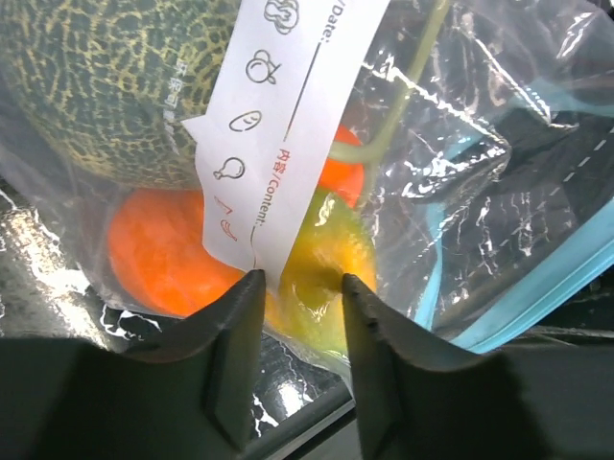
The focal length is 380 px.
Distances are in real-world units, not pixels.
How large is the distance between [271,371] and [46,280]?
0.165 metres

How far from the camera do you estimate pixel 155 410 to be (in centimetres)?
5.4

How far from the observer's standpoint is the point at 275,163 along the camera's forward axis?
116mm

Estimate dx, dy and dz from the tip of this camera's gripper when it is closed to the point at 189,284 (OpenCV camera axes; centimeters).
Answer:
(-5.4, 0.5, 2.8)

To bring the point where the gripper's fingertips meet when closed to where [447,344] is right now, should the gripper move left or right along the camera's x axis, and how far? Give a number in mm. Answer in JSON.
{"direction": "right", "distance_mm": 32}

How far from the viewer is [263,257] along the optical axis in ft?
0.458

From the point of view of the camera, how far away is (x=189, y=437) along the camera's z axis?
6.6cm

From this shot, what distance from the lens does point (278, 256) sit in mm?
136

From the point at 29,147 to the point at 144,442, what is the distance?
20.4 centimetres

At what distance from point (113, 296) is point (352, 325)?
0.565 feet

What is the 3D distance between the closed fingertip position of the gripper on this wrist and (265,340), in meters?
0.152

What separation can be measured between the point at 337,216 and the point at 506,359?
0.368 ft

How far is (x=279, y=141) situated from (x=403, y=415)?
8.2 cm

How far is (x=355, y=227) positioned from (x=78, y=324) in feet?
0.593

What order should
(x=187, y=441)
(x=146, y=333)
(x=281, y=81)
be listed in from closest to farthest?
1. (x=187, y=441)
2. (x=281, y=81)
3. (x=146, y=333)

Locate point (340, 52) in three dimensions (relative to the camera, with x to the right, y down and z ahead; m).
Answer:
(0.009, -0.052, 0.106)

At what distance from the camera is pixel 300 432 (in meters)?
0.317

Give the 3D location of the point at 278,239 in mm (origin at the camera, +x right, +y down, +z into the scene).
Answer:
(-10, 2, 131)

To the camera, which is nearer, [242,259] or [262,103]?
[262,103]

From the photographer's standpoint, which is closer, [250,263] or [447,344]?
[447,344]

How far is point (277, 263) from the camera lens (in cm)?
13.8

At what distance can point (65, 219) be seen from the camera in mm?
210

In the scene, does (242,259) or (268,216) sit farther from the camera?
(242,259)

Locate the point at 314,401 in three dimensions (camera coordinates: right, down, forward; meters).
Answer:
(0.005, 0.142, 0.316)

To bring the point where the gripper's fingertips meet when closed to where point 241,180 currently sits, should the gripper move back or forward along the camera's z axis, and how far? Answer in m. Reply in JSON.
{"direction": "back", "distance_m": 0.029}

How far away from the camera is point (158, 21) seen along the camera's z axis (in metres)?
0.125

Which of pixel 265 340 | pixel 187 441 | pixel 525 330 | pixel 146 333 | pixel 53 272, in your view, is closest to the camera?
pixel 187 441
